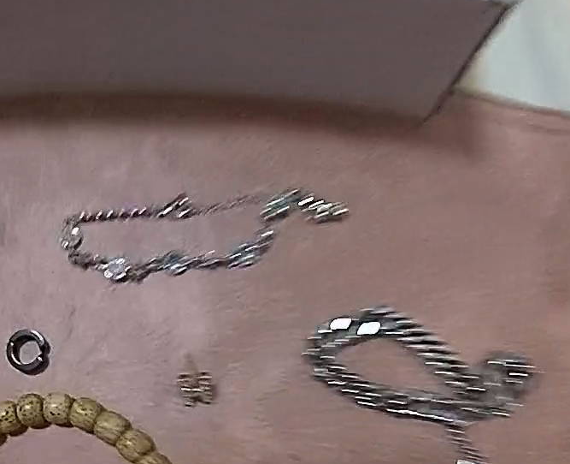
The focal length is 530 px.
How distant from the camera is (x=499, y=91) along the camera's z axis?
21.3 centimetres

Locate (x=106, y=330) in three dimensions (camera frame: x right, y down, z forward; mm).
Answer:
(-56, 29, 157)

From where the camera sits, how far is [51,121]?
182 mm

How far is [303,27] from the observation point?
154 millimetres

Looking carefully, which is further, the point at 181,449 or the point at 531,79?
the point at 531,79

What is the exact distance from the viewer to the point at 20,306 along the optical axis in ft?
0.513

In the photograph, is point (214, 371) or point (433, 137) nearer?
point (214, 371)

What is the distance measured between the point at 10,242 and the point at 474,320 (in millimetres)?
162

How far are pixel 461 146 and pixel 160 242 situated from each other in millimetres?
119

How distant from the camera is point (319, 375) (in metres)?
0.160

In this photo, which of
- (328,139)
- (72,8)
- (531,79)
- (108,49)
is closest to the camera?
(72,8)

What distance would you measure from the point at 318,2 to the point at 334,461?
0.137 meters

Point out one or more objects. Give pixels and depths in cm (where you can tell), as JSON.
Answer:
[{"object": "thin silver bracelet", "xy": [192, 236]}, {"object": "thick silver chain", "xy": [419, 373]}, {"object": "small charm", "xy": [194, 386], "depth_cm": 15.4}, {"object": "open white box", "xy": [201, 22], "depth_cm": 15.2}]

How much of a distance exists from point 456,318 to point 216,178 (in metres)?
0.094

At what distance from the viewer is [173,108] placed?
0.189m

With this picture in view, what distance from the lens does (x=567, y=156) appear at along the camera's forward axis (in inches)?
8.14

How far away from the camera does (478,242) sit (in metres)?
0.184

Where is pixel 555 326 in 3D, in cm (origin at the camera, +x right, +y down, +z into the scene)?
(10.1, 3.0, 17.7)
